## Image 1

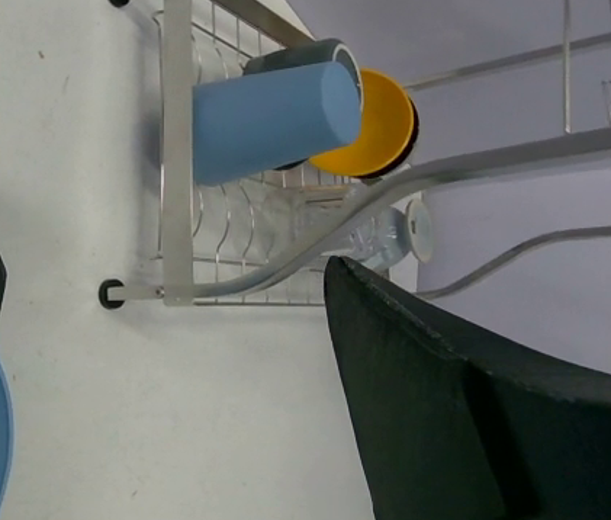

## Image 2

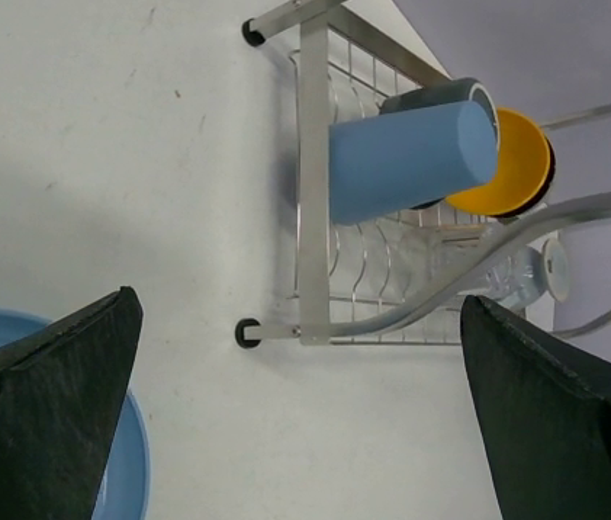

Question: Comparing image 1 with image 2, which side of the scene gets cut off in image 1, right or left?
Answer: left

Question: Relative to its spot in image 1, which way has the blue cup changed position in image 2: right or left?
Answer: right

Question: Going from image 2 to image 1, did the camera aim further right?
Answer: yes

